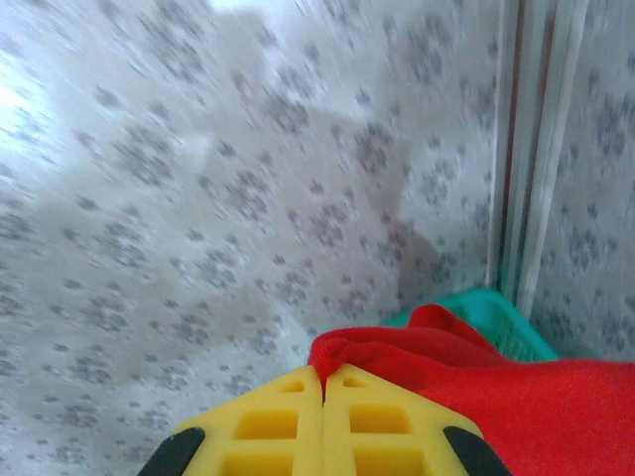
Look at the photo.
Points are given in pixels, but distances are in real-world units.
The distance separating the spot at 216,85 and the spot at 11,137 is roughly 0.142 m.
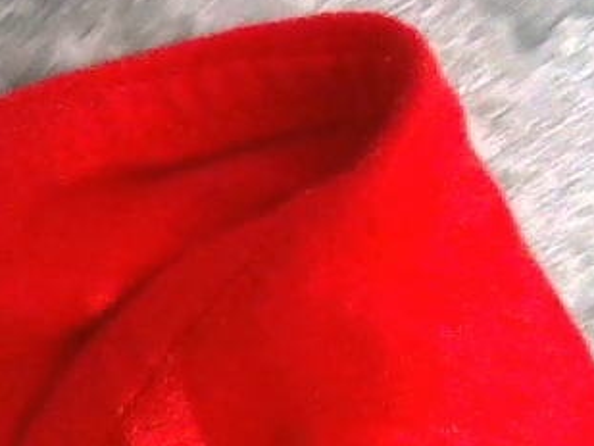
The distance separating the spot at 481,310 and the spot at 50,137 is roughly 0.062 m.
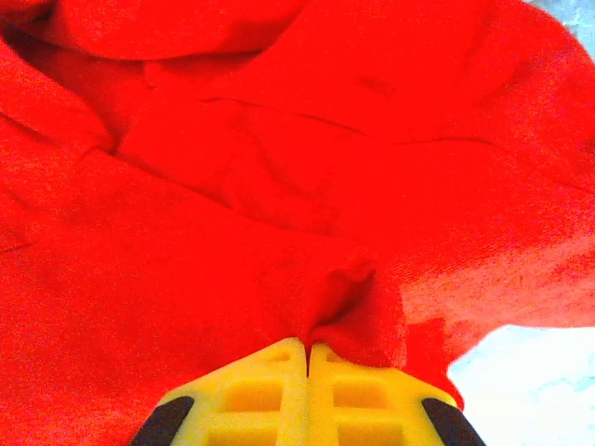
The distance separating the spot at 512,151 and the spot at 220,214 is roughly 0.104 m.
